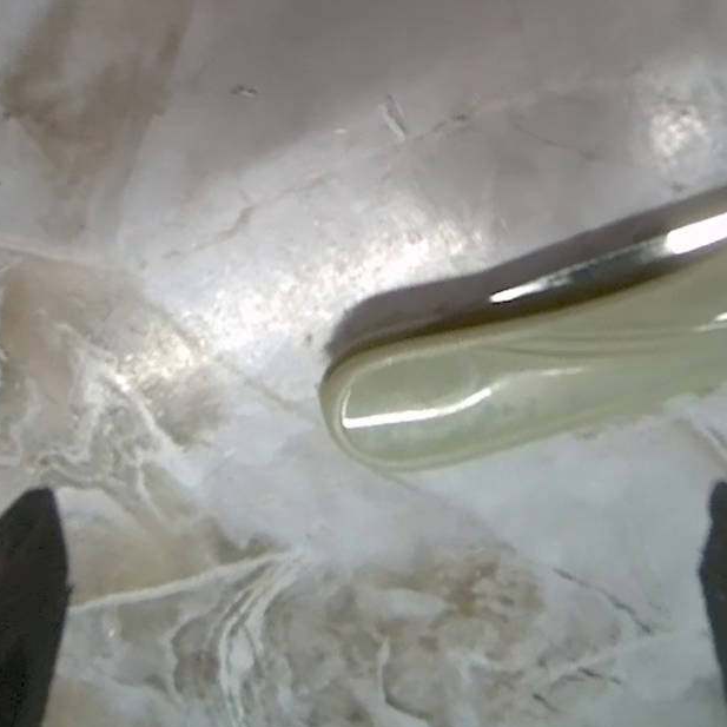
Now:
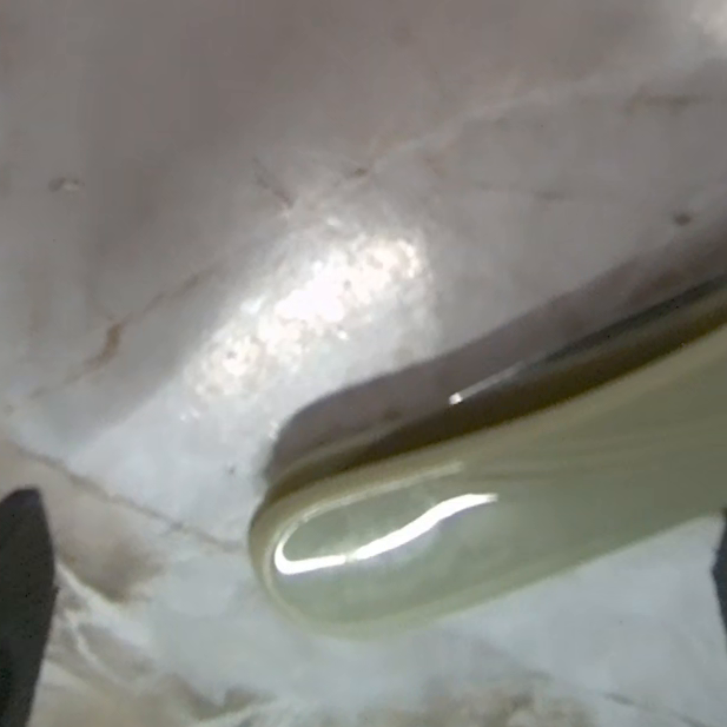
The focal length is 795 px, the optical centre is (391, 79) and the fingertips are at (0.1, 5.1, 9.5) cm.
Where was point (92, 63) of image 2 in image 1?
[289, 5]
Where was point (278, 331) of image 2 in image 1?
[373, 229]
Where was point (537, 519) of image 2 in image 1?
[548, 388]
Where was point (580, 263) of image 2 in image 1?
[603, 209]
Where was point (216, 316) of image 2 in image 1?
[329, 211]
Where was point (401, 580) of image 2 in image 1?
[438, 427]
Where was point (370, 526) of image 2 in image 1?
[421, 381]
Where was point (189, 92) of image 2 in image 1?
[354, 38]
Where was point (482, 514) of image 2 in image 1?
[507, 382]
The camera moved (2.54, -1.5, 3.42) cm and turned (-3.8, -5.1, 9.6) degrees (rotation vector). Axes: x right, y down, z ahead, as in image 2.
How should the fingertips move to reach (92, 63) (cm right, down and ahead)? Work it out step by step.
In image 1: (289, 5)
Lens distortion: small
Without the rotation = (289, 5) rotated by (3.8, 5.1, -9.6) degrees = (344, -35)
Shift in x = 344 - 92 = 252 px
Pixels from centre = 344 - 391 = -47 px
Depth = (focal length × move right - pixels from centre × move ahead) / shift = (795 × 2.54 - (-47) × 3.42) / 252 = (2019.3 - (-160.74)) / 252 = 2180.04 / 252 = 8.7 cm
Right of the camera = (x - centre x) × depth / focal length = (92 - 391) × 8.7 / 795 = -3.3 cm
Down from the camera = (y - centre y) × depth / focal length = (63 - 79) × 8.7 / 795 = -0.2 cm
Offset = (right, down, depth) - fingertips = (-3.3, -0.2, 8.7) - (0.1, 5.1, 9.5) = (-3.4, -5.3, -0.8) cm
Between the fingers? no
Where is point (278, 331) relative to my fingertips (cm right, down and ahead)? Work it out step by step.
In image 1: (373, 229)
Lens distortion: small
Without the rotation = (373, 229) rotated by (3.8, 5.1, -9.6) degrees = (464, 171)
Shift in x = 464 - 278 = 186 px
Pixels from centre = 464 - 391 = 73 px
Depth = (focal length × move right - pixels from centre × move ahead) / shift = (795 × 2.54 - 73 × 3.42) / 186 = (2019.3 - 249.66) / 186 = 1769.64 / 186 = 9.5 cm
Right of the camera ≈ -1.4 cm
Down from the camera ≈ 2.8 cm
Offset = (right, down, depth) - fingertips = (-1.4, 2.8, 9.5) - (0.1, 5.1, 9.5) = (-1.5, -2.3, 0.0) cm
Between the fingers? no
